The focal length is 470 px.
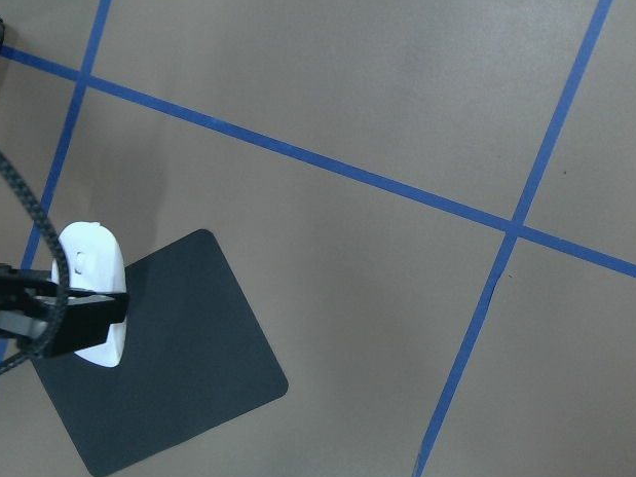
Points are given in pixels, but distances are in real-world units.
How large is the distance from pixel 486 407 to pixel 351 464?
0.419ft

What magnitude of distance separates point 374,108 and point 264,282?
6.91 inches

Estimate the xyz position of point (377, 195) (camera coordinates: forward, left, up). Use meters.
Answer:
(0.400, -0.050, 0.036)

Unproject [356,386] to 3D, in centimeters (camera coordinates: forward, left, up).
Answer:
(41.5, -3.3, -12.9)

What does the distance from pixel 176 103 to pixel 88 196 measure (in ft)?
0.377

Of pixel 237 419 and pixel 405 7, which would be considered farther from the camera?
pixel 237 419

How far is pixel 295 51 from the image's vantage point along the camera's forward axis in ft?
1.303

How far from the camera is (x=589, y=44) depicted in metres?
0.376

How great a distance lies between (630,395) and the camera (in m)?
0.395

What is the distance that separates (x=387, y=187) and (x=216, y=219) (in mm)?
151

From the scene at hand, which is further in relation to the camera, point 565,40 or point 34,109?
point 34,109

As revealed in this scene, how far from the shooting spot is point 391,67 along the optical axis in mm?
391

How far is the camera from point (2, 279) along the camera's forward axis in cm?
24.8

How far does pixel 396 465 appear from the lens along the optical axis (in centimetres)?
41.8

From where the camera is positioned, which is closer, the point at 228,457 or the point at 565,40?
the point at 565,40

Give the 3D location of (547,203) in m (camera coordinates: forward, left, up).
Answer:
(0.389, -0.188, 0.029)

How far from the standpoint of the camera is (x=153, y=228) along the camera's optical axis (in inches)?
16.53

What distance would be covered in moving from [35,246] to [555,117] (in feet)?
1.523

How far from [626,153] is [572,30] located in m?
0.108

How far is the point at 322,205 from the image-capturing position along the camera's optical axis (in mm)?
405

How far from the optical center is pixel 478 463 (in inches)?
16.19
